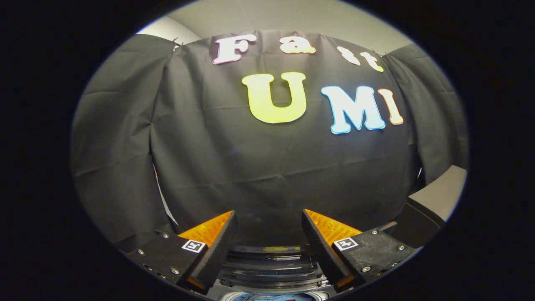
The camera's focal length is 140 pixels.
Work out how far point (325, 100) is from the camera's viewpoint.
62.7 cm
How far is the black booth wall at pixel (267, 167) away from point (326, 170)?
28.8 cm
Give me the range from the camera to the black booth wall at pixel (267, 167).
61.6 cm
